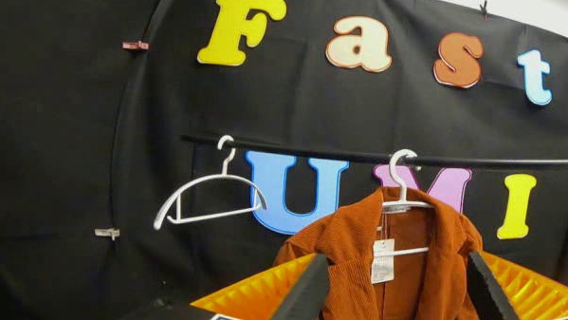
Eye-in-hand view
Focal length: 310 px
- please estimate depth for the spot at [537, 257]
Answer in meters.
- 0.852 m
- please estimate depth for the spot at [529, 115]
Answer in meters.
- 0.870 m
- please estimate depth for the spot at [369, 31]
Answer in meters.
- 0.998 m
